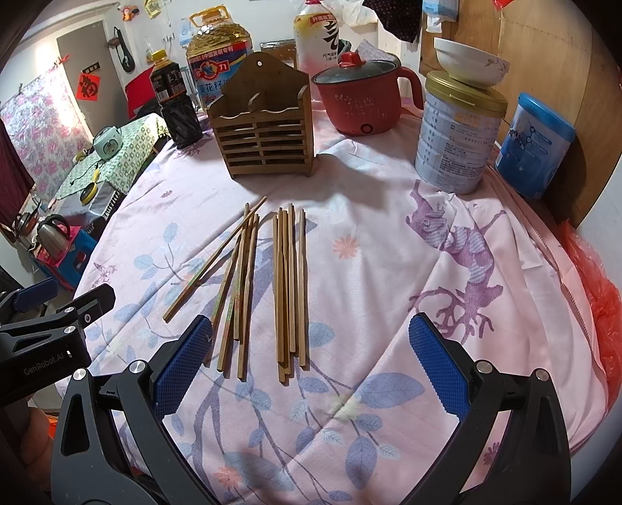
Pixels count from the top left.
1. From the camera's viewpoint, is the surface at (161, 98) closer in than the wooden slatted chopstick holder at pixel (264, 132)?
No.
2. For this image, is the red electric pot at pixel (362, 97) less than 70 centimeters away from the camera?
Yes.
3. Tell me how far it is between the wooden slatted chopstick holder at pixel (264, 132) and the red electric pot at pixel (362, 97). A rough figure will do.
18 centimeters.
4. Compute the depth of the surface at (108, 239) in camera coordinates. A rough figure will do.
33 centimeters.
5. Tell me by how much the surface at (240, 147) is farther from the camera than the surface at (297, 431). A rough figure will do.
17 centimeters.
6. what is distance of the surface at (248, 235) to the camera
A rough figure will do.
31 centimeters.
